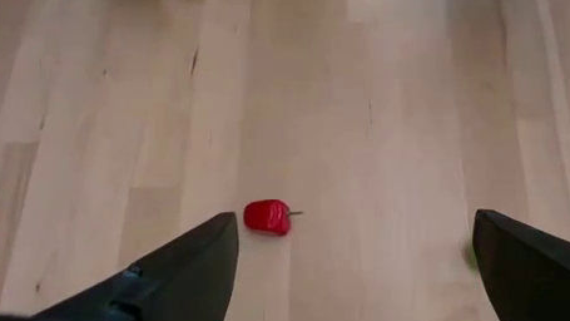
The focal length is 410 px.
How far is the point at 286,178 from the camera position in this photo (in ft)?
1.144

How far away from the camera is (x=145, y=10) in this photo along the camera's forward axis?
430 mm

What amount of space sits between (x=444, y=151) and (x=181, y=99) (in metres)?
0.241

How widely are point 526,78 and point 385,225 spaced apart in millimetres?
184

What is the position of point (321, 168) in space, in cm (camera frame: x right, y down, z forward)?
(3.1, 0.7, 34.7)

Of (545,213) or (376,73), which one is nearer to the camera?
(545,213)

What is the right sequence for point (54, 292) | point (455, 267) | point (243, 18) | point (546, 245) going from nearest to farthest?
point (546, 245)
point (455, 267)
point (54, 292)
point (243, 18)

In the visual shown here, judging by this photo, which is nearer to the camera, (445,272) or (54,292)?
(445,272)

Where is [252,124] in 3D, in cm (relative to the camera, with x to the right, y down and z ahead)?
(-2.8, -3.2, 37.0)

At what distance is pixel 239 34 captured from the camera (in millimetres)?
404

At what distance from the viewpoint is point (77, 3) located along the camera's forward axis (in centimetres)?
44.6

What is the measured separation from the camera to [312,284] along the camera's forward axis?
31.8cm

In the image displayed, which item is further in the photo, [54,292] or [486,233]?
[54,292]

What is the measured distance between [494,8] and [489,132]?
129 mm

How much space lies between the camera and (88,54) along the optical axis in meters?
0.421

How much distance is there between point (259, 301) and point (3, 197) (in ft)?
0.826

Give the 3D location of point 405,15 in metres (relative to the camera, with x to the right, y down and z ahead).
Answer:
(0.115, -0.138, 0.386)

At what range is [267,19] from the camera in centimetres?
40.6

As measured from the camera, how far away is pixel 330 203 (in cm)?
33.7

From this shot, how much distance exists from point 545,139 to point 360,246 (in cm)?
18.1

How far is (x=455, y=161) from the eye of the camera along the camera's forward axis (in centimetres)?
33.3

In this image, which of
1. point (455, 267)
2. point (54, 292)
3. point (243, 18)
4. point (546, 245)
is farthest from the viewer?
point (243, 18)
